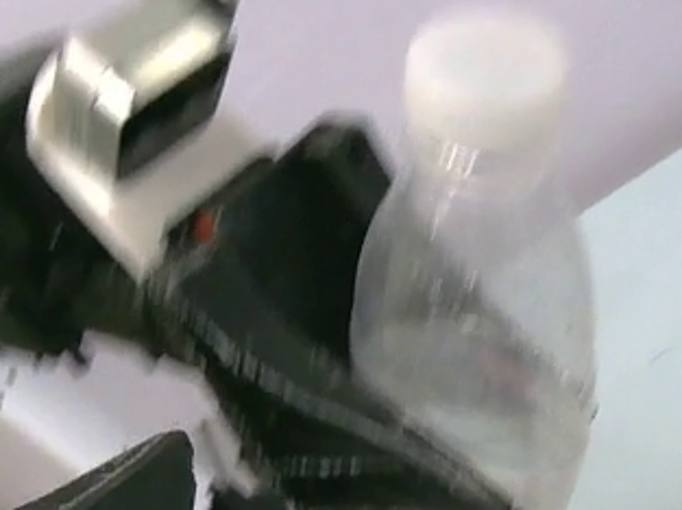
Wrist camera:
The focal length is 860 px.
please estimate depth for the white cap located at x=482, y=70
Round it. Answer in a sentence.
It's roughly 17 cm from the lens.

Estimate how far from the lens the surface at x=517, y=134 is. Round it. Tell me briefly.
17 cm from the camera.

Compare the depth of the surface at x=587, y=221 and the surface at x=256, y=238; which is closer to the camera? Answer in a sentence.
The surface at x=256, y=238 is closer to the camera.

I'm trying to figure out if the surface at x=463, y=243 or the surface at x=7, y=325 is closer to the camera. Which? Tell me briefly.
Going with the surface at x=463, y=243.

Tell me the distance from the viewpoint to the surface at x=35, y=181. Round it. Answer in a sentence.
The surface at x=35, y=181 sits about 30 cm away.

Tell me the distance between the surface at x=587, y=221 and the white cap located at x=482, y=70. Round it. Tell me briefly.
80 cm or so.

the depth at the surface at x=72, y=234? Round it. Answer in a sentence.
I'd estimate 32 cm.

